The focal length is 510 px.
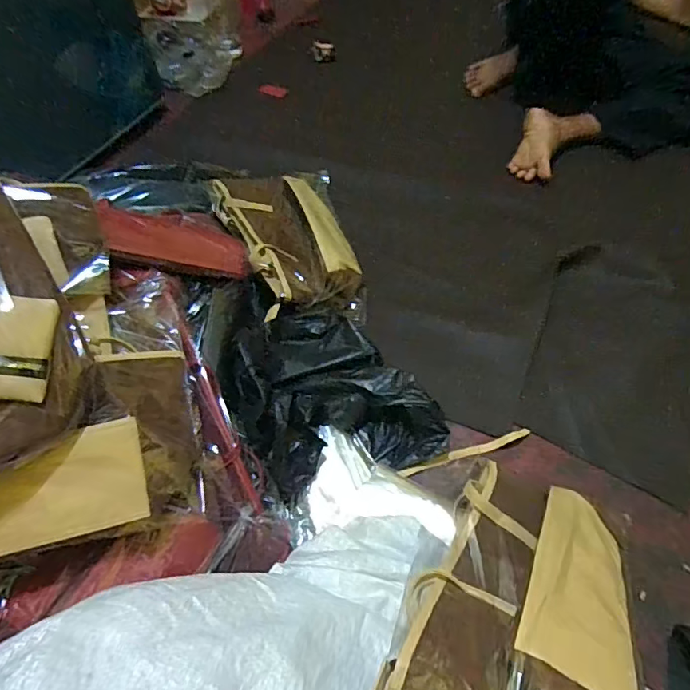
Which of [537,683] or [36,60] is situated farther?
[36,60]

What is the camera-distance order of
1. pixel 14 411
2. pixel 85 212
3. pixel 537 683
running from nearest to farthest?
pixel 537 683
pixel 14 411
pixel 85 212

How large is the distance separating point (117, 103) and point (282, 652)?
1.227 meters

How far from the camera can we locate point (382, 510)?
0.695 m

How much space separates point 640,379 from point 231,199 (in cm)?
83.2

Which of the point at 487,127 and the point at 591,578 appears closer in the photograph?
the point at 591,578

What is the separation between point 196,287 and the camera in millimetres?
848

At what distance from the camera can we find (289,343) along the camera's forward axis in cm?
81.9

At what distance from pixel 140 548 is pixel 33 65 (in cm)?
93.2

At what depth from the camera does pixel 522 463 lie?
0.726 m

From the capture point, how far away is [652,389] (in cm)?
82.1

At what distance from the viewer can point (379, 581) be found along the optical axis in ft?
1.946

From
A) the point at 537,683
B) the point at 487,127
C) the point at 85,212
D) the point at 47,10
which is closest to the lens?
the point at 537,683

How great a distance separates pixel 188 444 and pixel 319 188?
74.0cm

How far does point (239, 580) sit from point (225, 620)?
64 millimetres

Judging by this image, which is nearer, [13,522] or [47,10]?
[13,522]

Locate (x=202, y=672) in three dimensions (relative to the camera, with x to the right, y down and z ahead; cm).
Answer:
(-11.9, 27.3, 42.4)

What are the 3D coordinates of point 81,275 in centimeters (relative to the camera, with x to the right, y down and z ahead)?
(-33.0, -8.7, 63.5)

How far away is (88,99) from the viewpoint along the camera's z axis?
3.690 ft

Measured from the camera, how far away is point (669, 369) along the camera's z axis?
2.717 feet

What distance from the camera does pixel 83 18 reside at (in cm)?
105.2

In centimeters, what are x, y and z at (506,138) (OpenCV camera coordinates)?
(40.6, -51.9, 127.2)

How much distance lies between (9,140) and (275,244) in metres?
0.559
